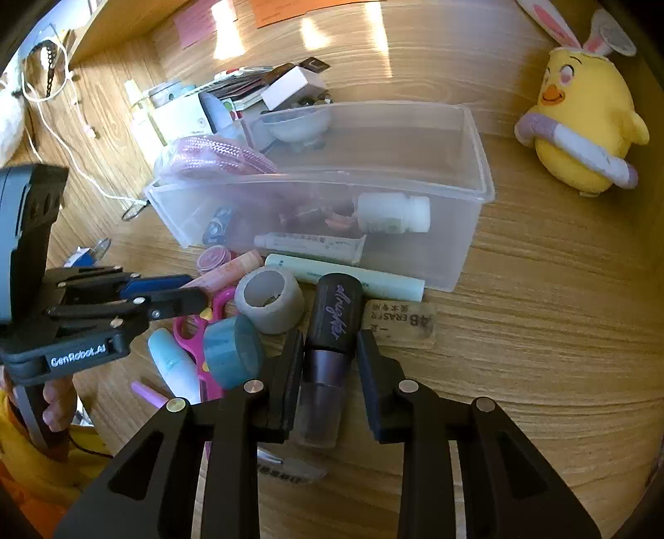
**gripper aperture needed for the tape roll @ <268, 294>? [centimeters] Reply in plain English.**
Roughly 4.3 centimeters.

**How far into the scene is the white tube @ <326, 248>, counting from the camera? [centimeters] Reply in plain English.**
Depth: 16.0 centimeters.

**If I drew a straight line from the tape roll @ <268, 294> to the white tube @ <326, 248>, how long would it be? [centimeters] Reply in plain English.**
Around 4.6 centimeters.

